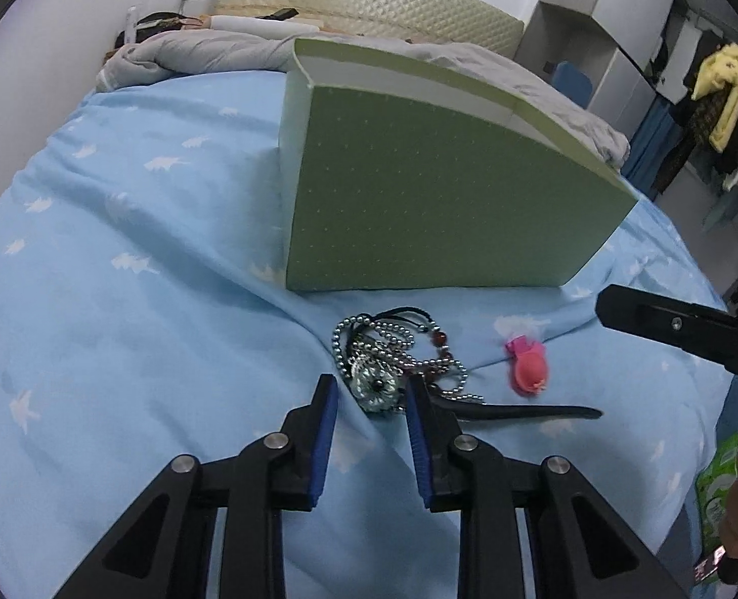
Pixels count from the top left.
Say which is more distant from the camera: pixel <504, 68> or pixel <389, 228>. Reply in plain English.
Answer:
Ranking pixel <504, 68> and pixel <389, 228> by depth, the farther comes out as pixel <504, 68>.
How far off is pixel <388, 459> from pixel <445, 55> (metres)? Reply in plain English.
Answer:
The vector from pixel <445, 55> to pixel <388, 459> has a length of 0.777 metres.
From where this photo was taken, how far away is pixel <445, 55> (metres)? Reply in plain English.
Answer:
Pixel <445, 55> lies at roughly 0.539 metres from the camera.
